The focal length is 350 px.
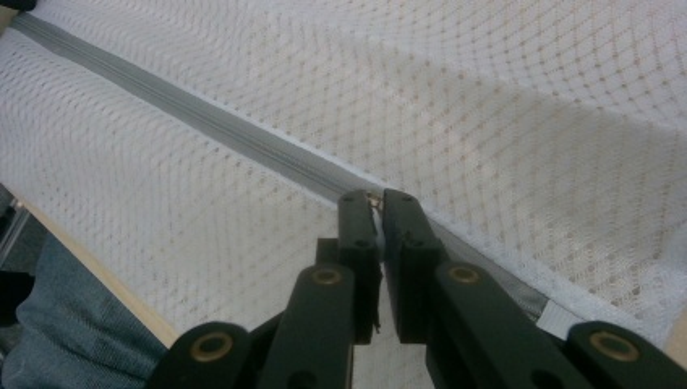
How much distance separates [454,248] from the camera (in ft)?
0.419

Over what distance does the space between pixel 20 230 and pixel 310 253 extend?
1.276 m

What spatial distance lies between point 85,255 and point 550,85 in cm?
24.2

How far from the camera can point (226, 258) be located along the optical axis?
16.8 centimetres

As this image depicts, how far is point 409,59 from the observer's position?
6.24 inches

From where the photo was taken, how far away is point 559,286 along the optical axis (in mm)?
107

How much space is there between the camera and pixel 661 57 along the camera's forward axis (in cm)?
12.9

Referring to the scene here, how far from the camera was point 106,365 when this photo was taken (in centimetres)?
23.7

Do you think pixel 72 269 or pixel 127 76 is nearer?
pixel 127 76

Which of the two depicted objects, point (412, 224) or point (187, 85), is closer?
point (412, 224)

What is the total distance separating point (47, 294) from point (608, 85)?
13.83 inches

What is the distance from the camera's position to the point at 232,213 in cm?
16.9

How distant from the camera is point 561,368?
0.157 feet

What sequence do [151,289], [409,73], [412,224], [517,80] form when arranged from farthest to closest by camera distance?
1. [151,289]
2. [409,73]
3. [517,80]
4. [412,224]

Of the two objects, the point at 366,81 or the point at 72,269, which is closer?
the point at 366,81

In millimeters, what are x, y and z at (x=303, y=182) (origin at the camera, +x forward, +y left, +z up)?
(163, 18, 5)

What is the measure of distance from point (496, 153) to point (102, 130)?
0.206m

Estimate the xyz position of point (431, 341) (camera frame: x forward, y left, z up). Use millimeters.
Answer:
(73, -18, -30)

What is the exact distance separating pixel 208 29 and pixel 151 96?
0.163ft

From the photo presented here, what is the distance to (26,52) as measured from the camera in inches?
9.21

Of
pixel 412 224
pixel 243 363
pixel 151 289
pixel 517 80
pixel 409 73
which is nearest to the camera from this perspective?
pixel 243 363

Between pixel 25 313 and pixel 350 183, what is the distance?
0.913 feet

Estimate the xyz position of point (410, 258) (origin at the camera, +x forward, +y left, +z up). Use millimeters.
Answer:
(76, -15, -14)
